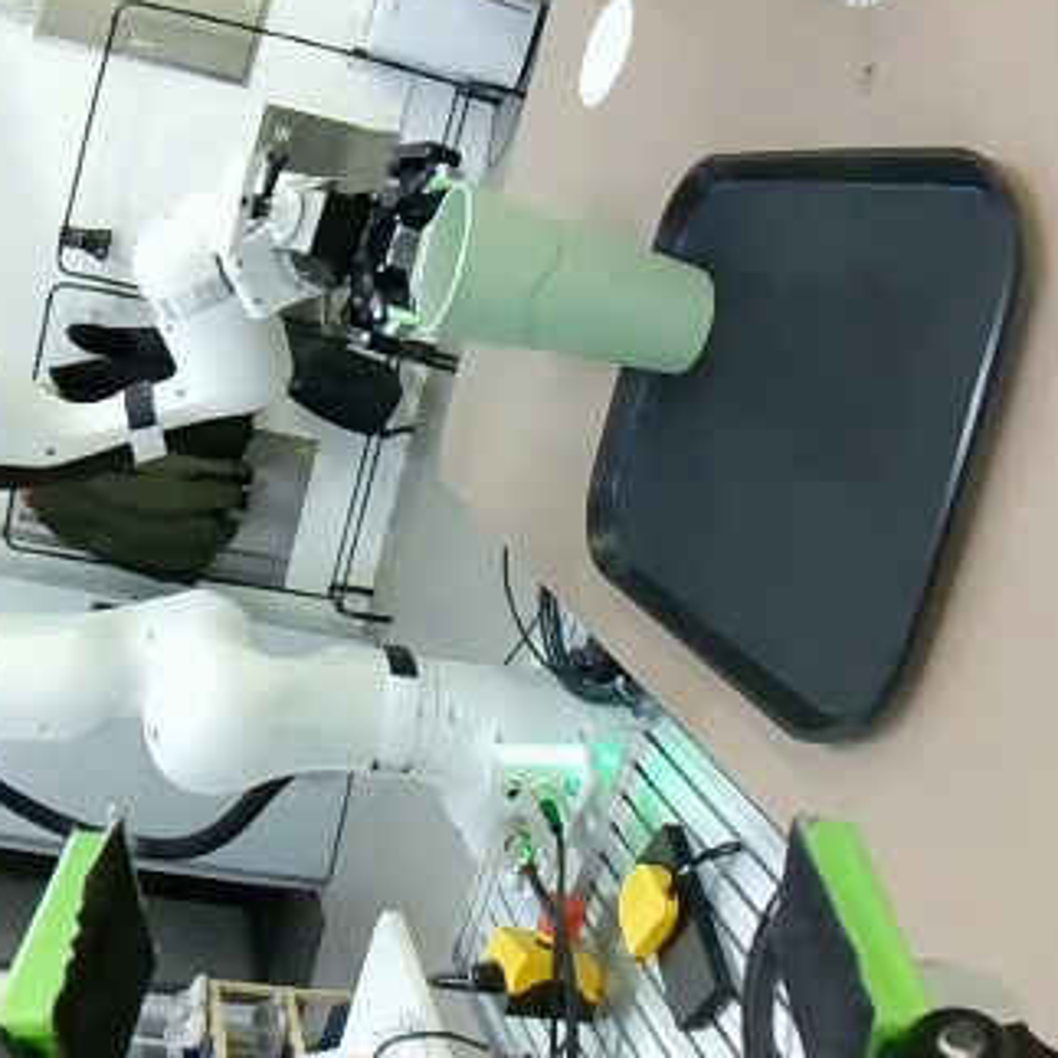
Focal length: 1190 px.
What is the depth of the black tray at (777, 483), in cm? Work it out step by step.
Actual size ≈ 26.5 cm
Opposite edges: (727, 676), (869, 151)
Apparent size = sqrt((869 - 727)^2 + (676 - 151)^2) = 544 px
Depth = focal length * actual size / apparent size = 1190 * 26.5 / 544 = 58.0 cm
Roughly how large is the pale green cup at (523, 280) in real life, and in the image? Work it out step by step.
Actual size ≈ 16.9 cm
Opposite edges: (425, 254), (706, 331)
Apparent size = sqrt((706 - 425)^2 + (331 - 254)^2) = 291 px
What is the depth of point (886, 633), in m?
0.474
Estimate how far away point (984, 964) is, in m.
0.374
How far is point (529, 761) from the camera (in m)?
0.991
